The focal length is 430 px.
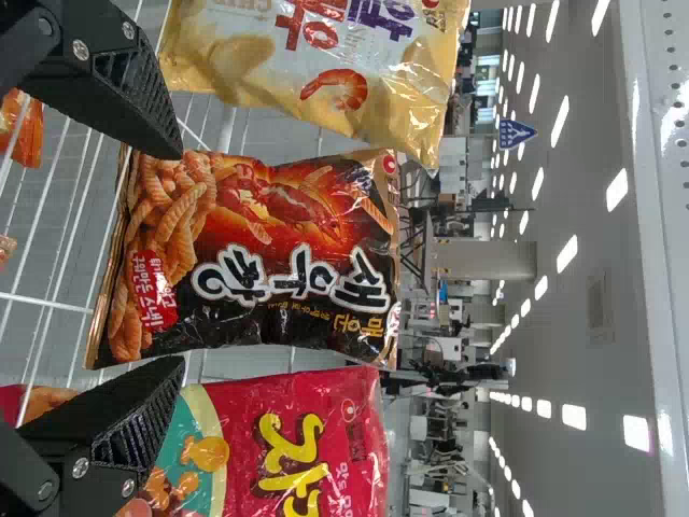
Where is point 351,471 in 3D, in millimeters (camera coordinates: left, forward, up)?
(-1, 279, -143)

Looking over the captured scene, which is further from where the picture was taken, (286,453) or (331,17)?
(331,17)

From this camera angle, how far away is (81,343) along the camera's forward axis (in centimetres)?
26.5

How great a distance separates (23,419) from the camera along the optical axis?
0.740 ft

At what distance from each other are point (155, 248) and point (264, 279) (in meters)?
0.070

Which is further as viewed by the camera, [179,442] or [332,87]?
[332,87]

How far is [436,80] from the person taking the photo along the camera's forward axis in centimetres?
33.8

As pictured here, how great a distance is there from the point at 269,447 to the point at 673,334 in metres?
0.267

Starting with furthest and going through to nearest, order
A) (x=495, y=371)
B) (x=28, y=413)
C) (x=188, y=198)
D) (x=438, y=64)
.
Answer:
(x=495, y=371)
(x=438, y=64)
(x=188, y=198)
(x=28, y=413)

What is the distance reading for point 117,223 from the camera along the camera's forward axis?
0.284 meters

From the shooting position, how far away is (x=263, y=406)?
277mm

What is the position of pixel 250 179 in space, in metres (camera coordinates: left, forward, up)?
(0.070, 0.301, 0.055)

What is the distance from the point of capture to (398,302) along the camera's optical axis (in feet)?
1.033

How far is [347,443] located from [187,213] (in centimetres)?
18.6

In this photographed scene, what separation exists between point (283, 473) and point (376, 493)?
0.071m

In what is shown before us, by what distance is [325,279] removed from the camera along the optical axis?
0.284 m

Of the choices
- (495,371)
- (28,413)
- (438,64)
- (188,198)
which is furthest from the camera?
(495,371)

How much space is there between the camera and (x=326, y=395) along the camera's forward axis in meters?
0.298

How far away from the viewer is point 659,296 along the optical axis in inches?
10.88

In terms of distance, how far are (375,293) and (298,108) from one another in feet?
0.508

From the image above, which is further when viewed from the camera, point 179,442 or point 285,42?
point 285,42

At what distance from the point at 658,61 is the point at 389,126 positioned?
0.692 ft

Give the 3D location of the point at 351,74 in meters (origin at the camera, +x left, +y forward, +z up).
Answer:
(-0.002, 0.317, 0.136)
